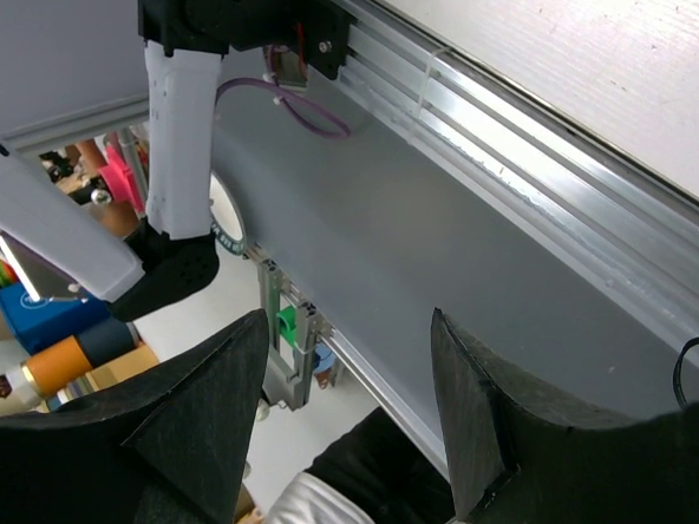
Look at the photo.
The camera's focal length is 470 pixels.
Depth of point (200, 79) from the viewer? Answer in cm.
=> 44.5 centimetres.
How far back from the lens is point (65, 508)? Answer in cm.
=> 5.6 centimetres.
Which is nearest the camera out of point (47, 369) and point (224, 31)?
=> Point (224, 31).
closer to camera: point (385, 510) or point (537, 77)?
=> Point (537, 77).
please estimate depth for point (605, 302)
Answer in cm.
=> 36.0 centimetres.
